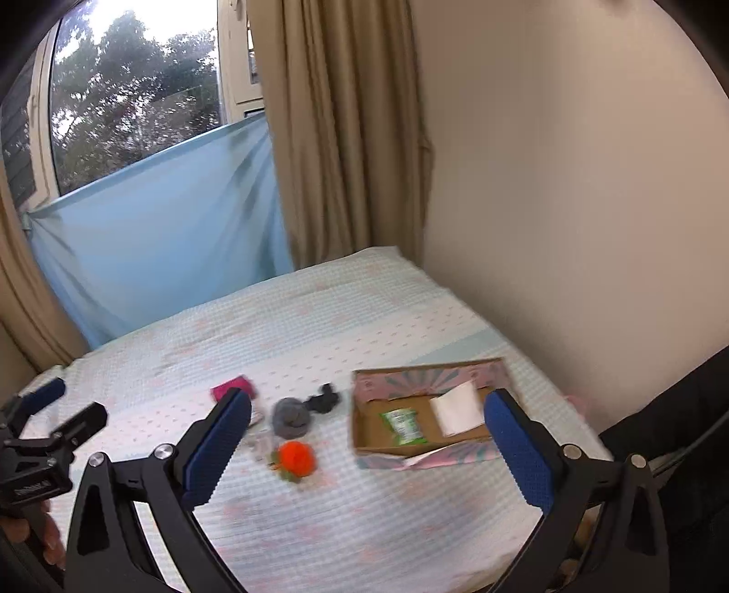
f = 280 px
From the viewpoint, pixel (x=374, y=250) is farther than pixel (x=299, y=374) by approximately 42.1 centimeters.
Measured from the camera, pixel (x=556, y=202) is 59.2 centimeters away.
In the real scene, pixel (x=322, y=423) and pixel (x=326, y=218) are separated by 78.7 centimeters, point to point.
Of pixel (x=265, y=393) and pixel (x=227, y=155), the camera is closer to pixel (x=265, y=393).
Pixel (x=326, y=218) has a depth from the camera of 105.9 centimeters.
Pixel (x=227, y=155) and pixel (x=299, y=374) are 88.1 centimeters apart.
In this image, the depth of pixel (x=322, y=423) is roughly 55.2 centimeters.
